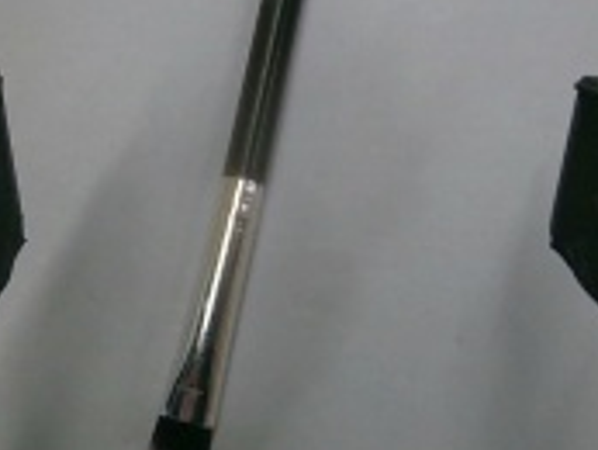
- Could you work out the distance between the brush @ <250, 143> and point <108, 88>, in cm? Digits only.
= 2.7
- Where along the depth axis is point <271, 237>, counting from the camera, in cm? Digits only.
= 13.1
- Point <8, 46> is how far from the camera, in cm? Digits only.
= 13.1
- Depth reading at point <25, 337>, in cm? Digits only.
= 12.4
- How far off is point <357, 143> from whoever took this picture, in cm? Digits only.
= 13.5
